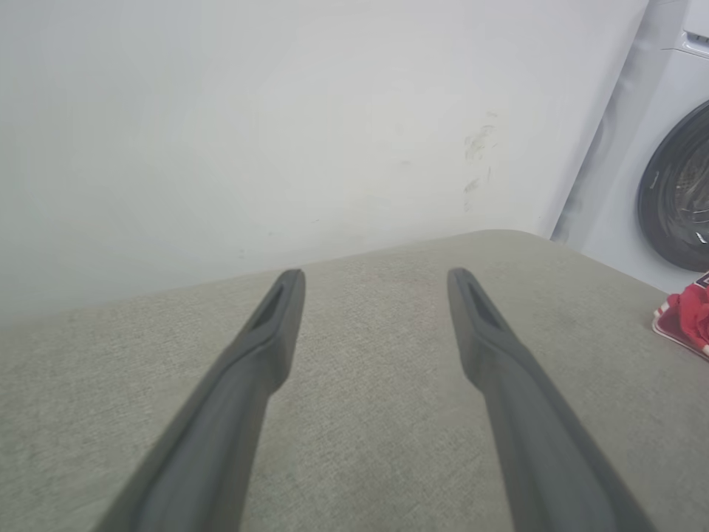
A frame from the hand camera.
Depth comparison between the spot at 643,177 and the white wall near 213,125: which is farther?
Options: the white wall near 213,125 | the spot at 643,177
the spot at 643,177

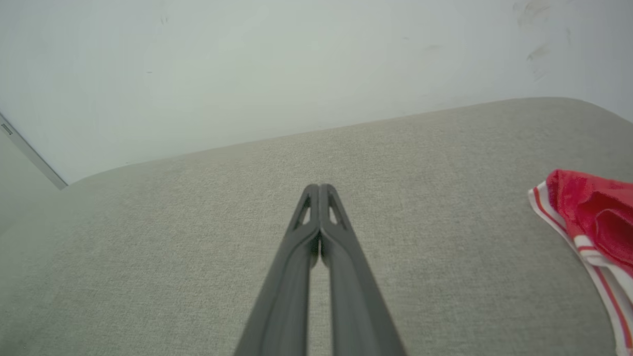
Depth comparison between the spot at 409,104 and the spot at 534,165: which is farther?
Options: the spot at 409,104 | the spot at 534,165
the spot at 409,104

